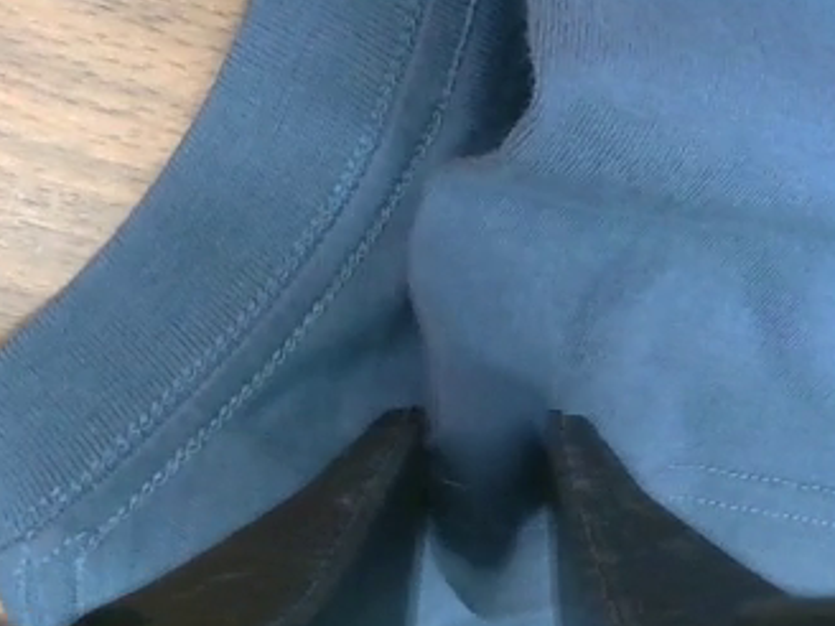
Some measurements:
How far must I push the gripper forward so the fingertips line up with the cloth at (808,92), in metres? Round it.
Approximately 0.04 m

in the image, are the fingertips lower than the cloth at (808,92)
Yes

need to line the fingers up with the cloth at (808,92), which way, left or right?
Right

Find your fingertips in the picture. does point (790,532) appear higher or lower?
Lower

